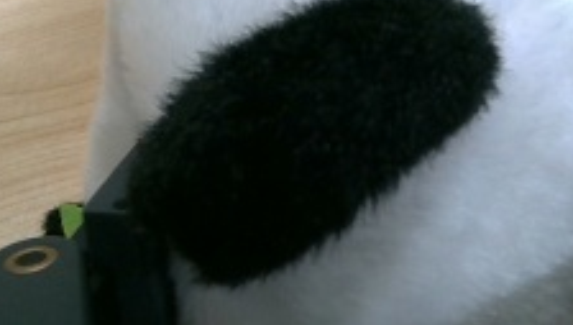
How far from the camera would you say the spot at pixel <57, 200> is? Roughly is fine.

7 in.

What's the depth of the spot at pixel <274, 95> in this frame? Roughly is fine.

The camera is 3 in from the spot at pixel <274, 95>.

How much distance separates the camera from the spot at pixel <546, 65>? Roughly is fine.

It's about 3 in away.

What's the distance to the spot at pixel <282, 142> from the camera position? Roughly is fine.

I'd say 3 in.

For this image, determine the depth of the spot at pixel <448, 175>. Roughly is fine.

Close to 3 in.

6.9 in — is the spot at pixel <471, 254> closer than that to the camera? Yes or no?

yes

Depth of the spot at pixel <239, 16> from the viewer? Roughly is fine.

Looks like 3 in.

